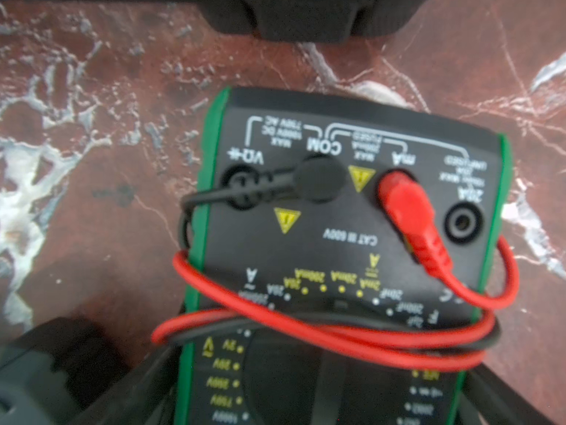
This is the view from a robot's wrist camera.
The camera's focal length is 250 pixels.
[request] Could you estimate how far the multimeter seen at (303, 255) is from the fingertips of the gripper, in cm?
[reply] 4.9 cm.
